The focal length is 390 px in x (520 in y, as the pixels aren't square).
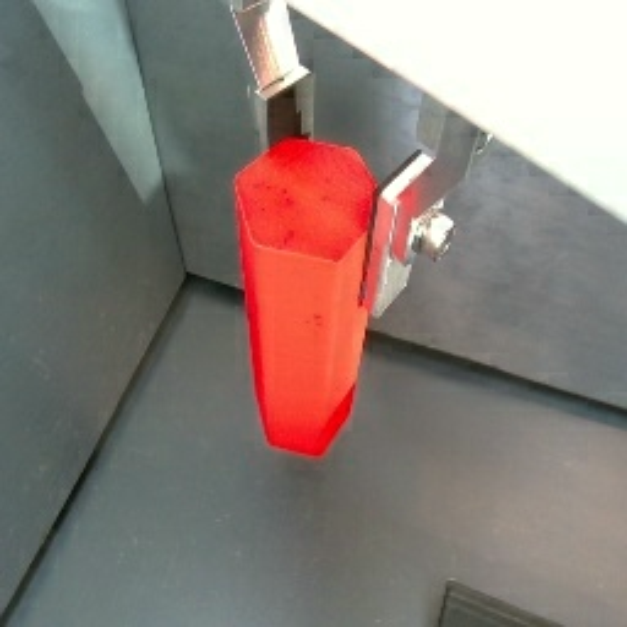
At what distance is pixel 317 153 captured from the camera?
5.34 inches

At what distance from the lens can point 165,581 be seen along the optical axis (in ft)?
0.673

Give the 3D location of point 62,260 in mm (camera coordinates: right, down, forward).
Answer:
(-152, -26, 237)

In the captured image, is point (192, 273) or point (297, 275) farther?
point (192, 273)

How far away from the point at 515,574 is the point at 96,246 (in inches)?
11.62

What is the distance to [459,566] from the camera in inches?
8.26

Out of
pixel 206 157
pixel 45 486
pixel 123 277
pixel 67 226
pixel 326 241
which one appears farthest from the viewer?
pixel 206 157

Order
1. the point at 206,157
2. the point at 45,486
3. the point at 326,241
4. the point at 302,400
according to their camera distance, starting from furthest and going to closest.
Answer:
the point at 206,157 → the point at 45,486 → the point at 302,400 → the point at 326,241

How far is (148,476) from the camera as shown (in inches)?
9.19

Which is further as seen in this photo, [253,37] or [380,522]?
[380,522]

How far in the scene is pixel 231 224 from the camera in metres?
0.294

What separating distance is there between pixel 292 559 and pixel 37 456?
0.485 feet

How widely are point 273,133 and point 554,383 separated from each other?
227 mm

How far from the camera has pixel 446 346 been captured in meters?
0.264

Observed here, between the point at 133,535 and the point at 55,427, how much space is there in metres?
0.065

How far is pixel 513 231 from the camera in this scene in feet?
0.831

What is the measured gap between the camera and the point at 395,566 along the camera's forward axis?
8.25 inches

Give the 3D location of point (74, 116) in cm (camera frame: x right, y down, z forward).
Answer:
(-15.7, -10.2, 25.8)

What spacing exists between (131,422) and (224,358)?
0.068m

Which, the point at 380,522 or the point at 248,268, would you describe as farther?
the point at 380,522

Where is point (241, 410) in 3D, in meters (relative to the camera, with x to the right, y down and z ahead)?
(-0.043, 0.047, 0.256)

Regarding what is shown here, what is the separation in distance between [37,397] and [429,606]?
232 millimetres

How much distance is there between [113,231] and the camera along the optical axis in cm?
26.5
